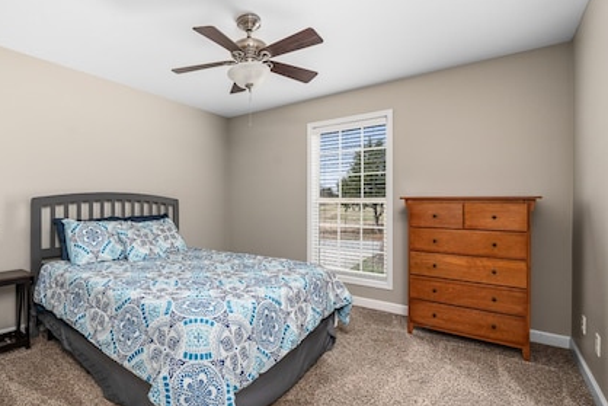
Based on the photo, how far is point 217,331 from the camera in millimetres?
1750

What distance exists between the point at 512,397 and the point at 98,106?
4134 mm

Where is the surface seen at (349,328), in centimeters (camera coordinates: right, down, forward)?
(38, 116, 352)

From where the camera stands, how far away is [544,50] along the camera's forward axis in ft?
11.1

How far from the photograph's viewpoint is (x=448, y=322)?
131 inches

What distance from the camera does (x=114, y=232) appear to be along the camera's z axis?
3.10 m

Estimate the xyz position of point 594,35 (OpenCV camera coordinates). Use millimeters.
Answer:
(1775, -1055, 2588)

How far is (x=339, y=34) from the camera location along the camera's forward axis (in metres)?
2.88

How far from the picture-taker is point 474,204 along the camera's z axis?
3.23m

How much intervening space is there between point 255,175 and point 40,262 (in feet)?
9.15

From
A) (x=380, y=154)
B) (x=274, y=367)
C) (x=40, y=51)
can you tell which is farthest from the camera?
(x=380, y=154)

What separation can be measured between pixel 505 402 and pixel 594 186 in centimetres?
146

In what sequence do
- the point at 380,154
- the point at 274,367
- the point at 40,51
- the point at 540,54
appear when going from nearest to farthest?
1. the point at 274,367
2. the point at 40,51
3. the point at 540,54
4. the point at 380,154

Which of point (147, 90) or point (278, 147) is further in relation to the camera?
point (278, 147)

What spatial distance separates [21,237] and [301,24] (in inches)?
115

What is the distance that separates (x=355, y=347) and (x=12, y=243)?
3029 millimetres

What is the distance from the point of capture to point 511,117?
3.51 metres

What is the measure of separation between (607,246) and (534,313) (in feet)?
4.43

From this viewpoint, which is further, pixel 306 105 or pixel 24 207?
pixel 306 105

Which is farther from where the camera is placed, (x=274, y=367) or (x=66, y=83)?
(x=66, y=83)

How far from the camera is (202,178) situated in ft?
15.7

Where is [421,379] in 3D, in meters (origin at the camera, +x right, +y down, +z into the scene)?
(0.76, 1.19, 2.66)

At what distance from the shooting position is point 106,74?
3406mm
